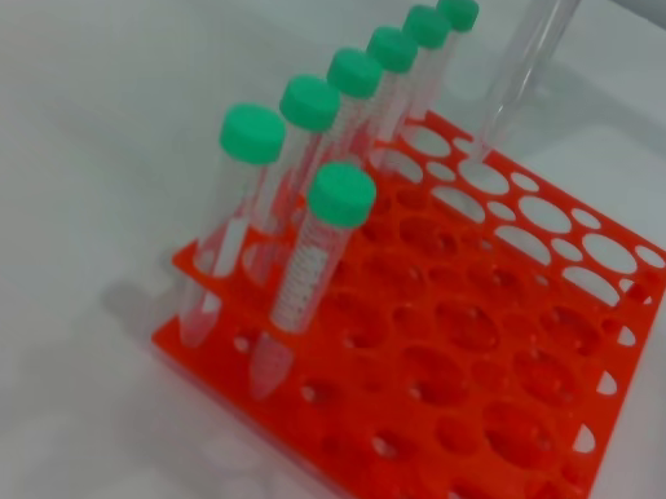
In this image, the depth of the surface at [268, 229] is roughly 31.6 cm.
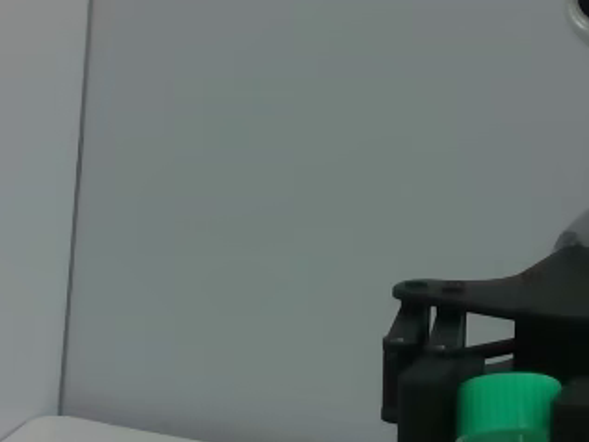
In this image, the depth of the surface at [227, 366] is roughly 85.9 cm.
